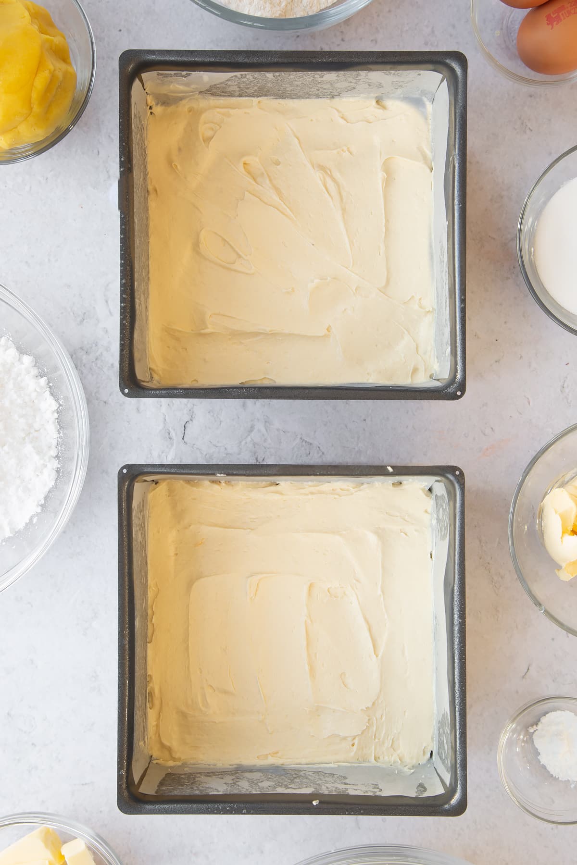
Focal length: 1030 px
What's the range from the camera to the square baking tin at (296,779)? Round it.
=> 26 in.
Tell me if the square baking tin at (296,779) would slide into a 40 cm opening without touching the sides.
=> Yes.
